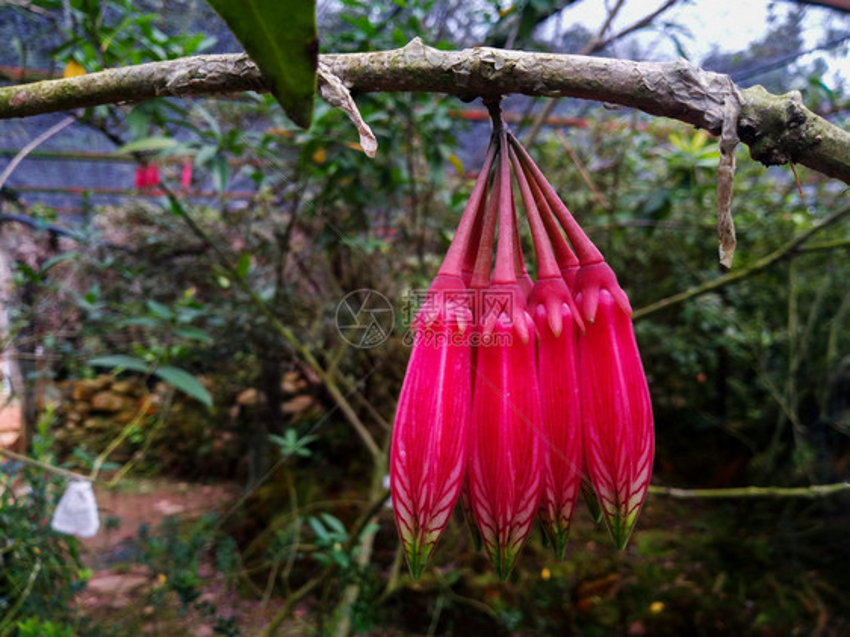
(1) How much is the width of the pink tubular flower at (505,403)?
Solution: 13 mm.
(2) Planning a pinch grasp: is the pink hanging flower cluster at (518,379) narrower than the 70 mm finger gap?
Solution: Yes.
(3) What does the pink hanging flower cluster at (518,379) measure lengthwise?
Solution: 88 mm.
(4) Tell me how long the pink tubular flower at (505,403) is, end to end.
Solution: 90 mm.
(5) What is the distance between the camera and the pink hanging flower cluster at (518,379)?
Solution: 132 mm.
